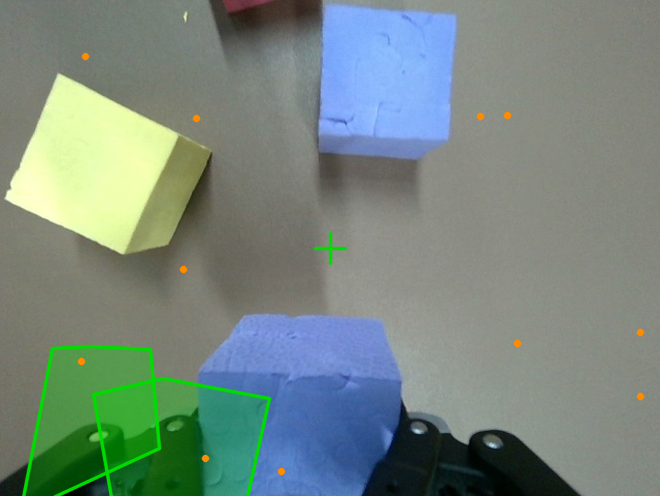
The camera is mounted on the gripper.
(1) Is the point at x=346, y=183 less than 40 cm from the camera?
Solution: yes
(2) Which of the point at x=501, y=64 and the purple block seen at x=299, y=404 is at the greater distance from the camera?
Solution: the point at x=501, y=64
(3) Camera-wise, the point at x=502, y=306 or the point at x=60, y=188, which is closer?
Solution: the point at x=60, y=188
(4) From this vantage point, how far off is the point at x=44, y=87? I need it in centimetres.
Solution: about 23.5 cm
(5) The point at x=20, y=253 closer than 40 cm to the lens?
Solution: yes
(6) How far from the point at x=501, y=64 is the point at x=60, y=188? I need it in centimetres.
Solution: about 25.5 cm
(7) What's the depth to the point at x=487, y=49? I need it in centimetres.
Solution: about 24.5 cm
